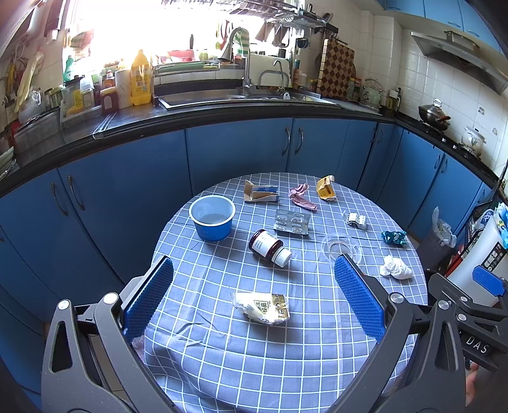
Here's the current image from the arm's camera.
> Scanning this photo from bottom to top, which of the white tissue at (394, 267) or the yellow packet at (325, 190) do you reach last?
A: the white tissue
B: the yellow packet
B: the yellow packet
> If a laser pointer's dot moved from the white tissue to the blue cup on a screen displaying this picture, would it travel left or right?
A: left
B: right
A: left
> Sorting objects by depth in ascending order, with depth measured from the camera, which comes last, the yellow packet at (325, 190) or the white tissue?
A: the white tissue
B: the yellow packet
B: the yellow packet
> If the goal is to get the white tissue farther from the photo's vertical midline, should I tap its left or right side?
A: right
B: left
B: left
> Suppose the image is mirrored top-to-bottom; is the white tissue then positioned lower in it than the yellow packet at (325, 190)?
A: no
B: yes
A: no
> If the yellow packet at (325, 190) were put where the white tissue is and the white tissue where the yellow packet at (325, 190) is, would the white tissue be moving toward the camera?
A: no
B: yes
A: no
